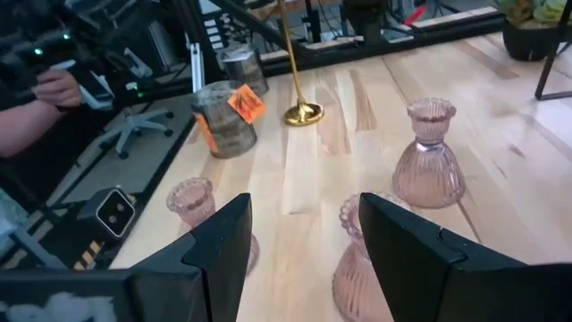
Camera distance of the gold holder at (305, 114)? It's about 468 millimeters away.
Looking at the orange tag at (245, 102), how wide is it? Around 45 millimeters, I'd say.
What distance separates the gold holder at (305, 114) from the orange tag at (245, 102)? Close to 110 millimeters.
